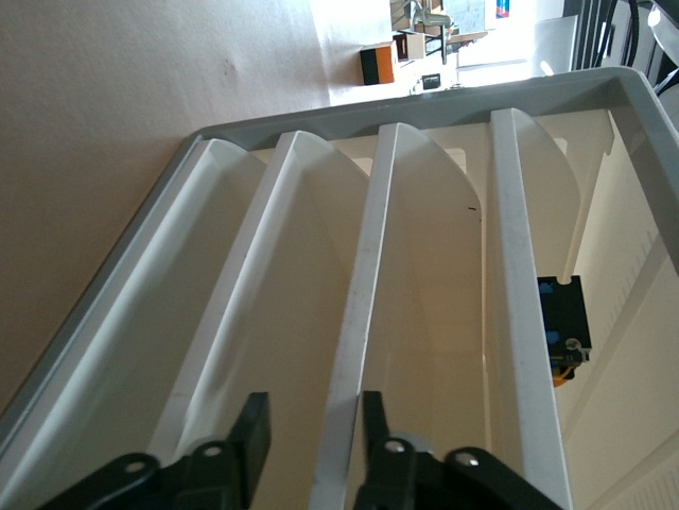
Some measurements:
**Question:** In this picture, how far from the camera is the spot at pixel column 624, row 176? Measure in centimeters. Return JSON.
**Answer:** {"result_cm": 22.2}

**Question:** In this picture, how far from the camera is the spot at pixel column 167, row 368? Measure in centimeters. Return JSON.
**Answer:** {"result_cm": 23.7}

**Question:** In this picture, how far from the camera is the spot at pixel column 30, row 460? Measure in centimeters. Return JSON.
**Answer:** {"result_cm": 16.6}

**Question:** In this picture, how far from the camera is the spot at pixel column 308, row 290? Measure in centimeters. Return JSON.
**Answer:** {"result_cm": 26.7}

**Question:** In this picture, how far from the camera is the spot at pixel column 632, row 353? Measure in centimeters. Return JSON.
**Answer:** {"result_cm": 22.9}

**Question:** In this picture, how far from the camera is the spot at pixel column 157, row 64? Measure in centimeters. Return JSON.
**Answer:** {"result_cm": 27.3}

